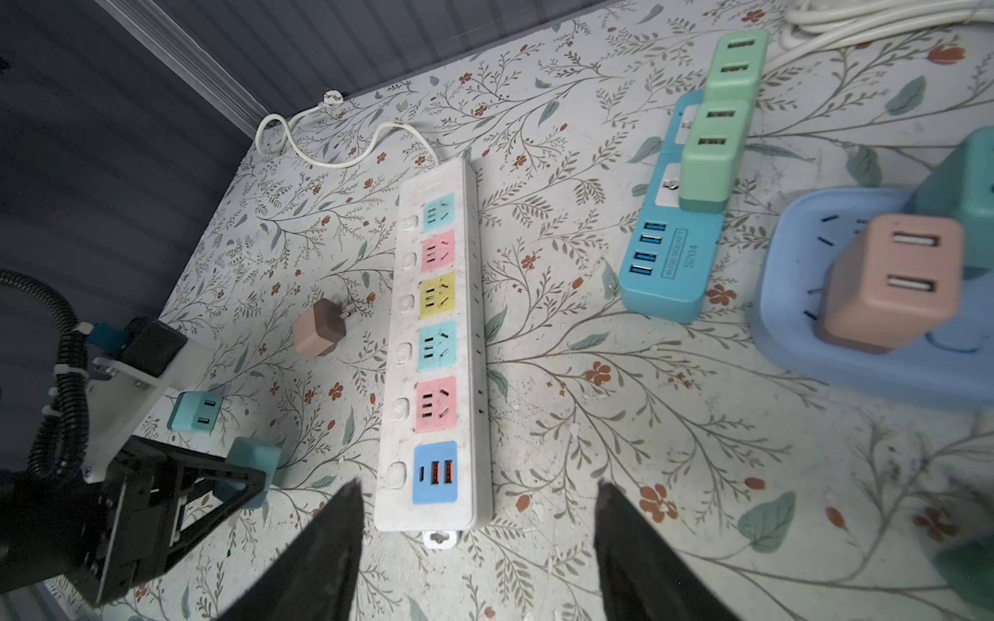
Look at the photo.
<question>Which horizontal direction in the frame leads the teal adapter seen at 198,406 to the white power strip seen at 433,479?</question>
<answer>right</answer>
<question>Is the direct distance between the round blue socket block seen at 253,454 and the gripper's fingertips at most 40 centimetres? Answer yes or no.</question>
<answer>yes</answer>
<question>To end up at the white power strip, does the teal adapter have to move farther from the camera or closer to it?</question>
<answer>closer</answer>
